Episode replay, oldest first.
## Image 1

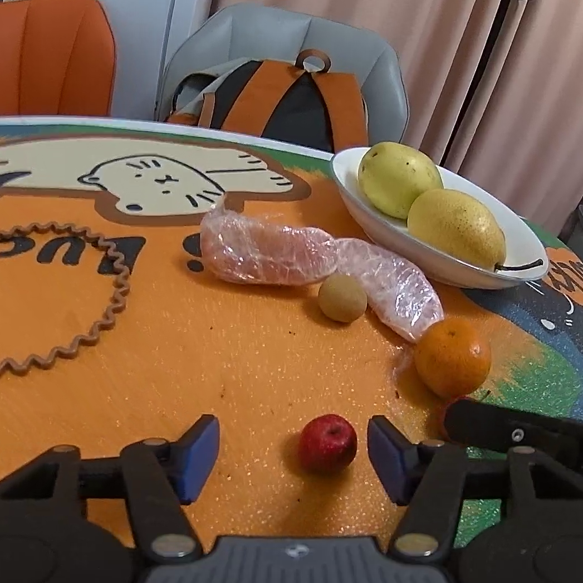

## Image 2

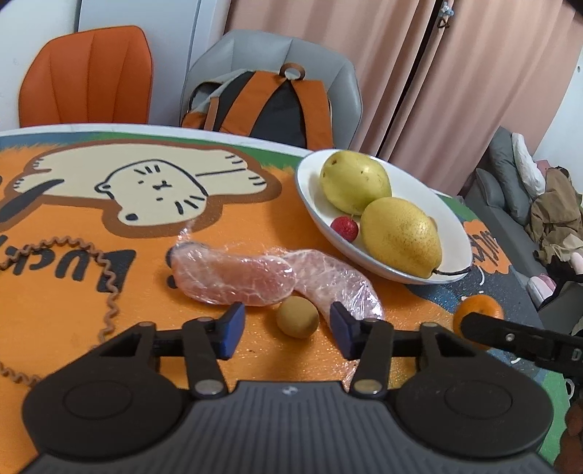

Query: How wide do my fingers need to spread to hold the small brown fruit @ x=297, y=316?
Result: 2.9 cm.
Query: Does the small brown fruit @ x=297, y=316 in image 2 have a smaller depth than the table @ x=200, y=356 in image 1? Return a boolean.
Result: True
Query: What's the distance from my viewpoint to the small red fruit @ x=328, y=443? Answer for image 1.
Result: 15.6 cm.
